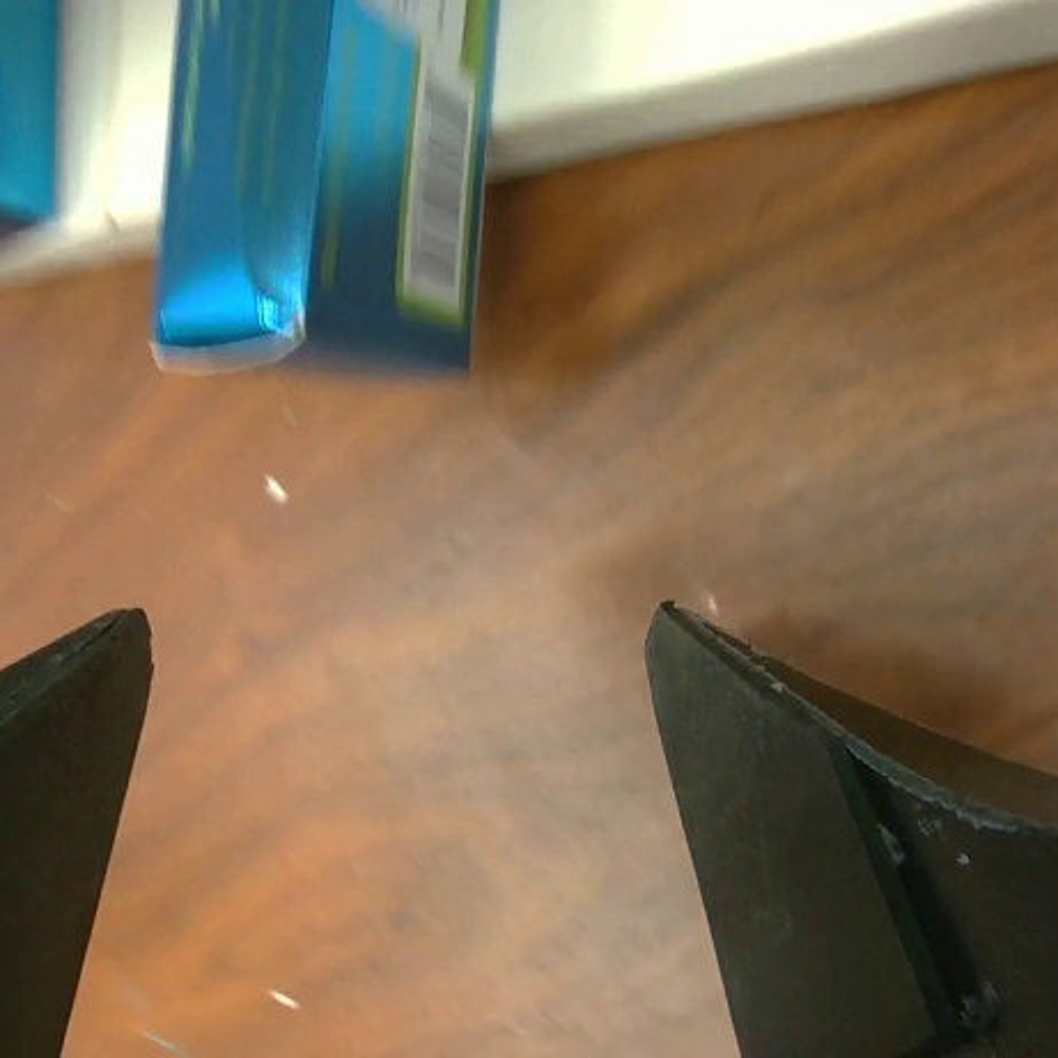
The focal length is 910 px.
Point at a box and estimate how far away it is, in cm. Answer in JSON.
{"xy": [331, 81], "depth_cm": 14.1}
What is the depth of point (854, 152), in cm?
16.1
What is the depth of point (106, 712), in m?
0.129
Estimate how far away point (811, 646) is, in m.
0.166
